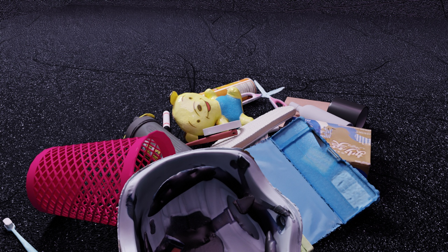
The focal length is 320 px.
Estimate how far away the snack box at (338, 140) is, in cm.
75.7
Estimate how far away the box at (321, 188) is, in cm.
64.0
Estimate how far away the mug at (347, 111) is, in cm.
90.9
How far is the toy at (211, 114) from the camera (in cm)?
88.0
